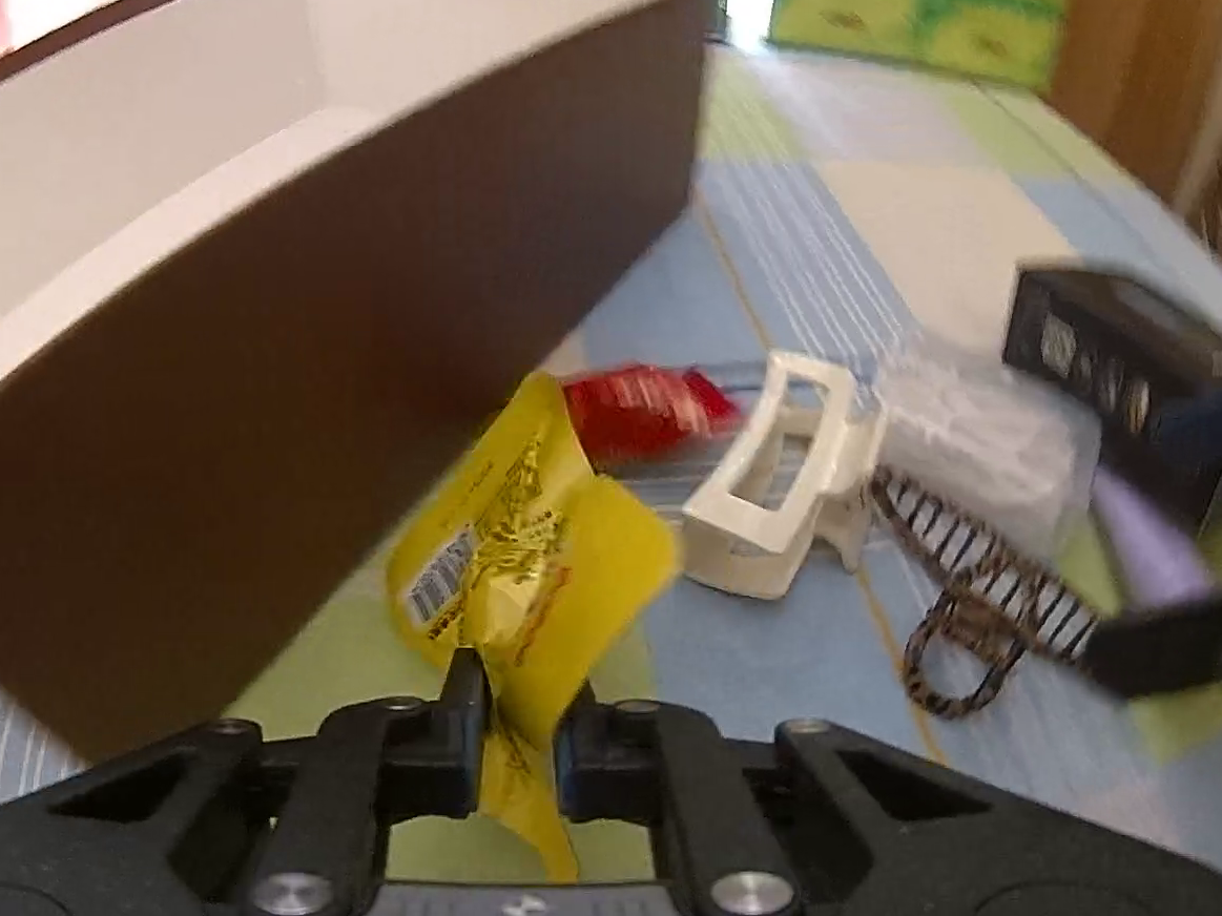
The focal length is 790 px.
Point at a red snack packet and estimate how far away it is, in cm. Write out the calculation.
Location: (635, 410)
Edges: (644, 364), (663, 454)
Apparent span = √((663 − 644)² + (454 − 364)²) = 92 px
Actual span ≈ 2.8 cm
Depth = focal length × actual span / apparent span = 790 × 2.8 / 92 = 24.0 cm
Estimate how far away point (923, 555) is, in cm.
21.9
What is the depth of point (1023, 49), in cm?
47.5
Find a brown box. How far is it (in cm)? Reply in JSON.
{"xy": [127, 338], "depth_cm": 11.9}
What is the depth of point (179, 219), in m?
0.35
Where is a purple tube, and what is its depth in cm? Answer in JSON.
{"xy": [1155, 556], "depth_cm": 18.8}
